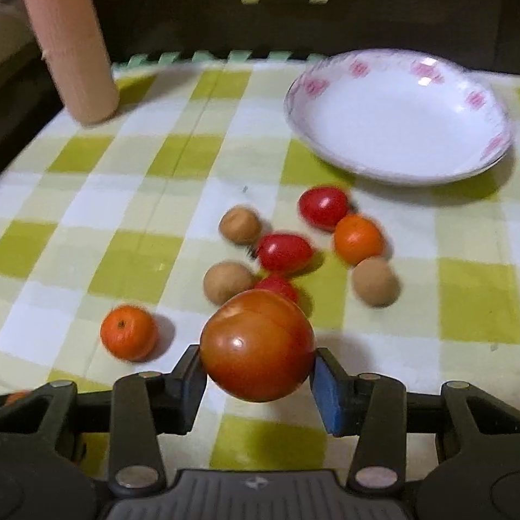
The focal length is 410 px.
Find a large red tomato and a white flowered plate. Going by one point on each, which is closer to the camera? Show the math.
Large red tomato: pixel (258, 354), depth ≈ 12.5 cm
White flowered plate: pixel (399, 119), depth ≈ 31.9 cm
Comparison: 12.5 < 31.9
Closer to the camera: large red tomato
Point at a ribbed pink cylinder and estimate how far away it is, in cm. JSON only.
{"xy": [67, 36], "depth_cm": 29.7}
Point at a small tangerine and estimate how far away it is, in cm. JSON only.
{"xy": [128, 334], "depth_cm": 21.4}
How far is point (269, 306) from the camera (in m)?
0.135
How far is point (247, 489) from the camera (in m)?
0.055
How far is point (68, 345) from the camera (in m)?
0.237
